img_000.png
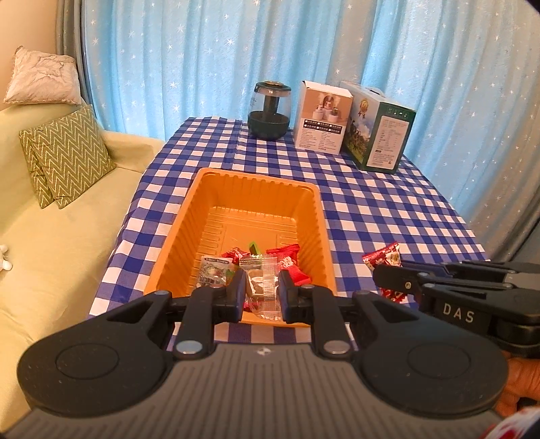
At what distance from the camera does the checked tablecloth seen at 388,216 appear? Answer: 512 mm.
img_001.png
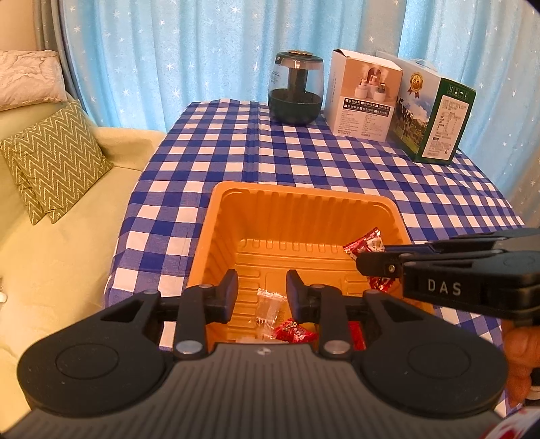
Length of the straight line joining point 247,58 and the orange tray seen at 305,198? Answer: 673 mm.
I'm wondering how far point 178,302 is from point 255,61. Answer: 824 mm.
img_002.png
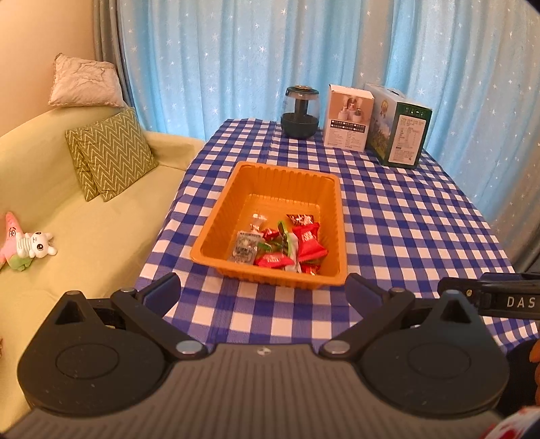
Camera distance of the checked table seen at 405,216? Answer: 514 mm.
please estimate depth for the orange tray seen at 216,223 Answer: 396 mm.
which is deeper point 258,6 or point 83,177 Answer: Point 83,177.
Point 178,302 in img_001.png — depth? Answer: 92 mm.
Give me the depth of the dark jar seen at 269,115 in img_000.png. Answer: 699 mm.
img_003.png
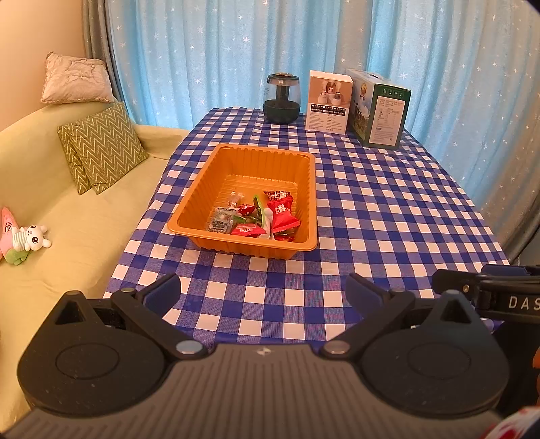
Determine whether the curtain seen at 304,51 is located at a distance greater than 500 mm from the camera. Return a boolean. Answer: True
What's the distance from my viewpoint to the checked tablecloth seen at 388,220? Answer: 471 mm.
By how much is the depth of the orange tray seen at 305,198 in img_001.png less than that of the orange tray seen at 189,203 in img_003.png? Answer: 123 mm.
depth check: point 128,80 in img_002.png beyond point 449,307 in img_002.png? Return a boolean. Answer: True
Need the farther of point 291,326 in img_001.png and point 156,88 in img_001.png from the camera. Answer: Point 156,88 in img_001.png.
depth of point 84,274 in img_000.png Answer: 669 mm.
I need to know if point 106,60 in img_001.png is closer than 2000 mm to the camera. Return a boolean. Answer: True
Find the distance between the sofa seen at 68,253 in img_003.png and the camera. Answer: 767 mm.
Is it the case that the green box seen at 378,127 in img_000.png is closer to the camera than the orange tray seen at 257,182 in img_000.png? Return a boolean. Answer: False
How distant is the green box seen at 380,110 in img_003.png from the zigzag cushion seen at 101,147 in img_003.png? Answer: 1202 mm.
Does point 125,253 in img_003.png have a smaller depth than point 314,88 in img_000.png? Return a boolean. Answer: True
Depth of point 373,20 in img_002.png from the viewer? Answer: 624 mm.
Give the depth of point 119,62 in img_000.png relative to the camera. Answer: 928 mm.
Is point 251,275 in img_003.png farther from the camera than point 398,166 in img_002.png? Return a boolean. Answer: False
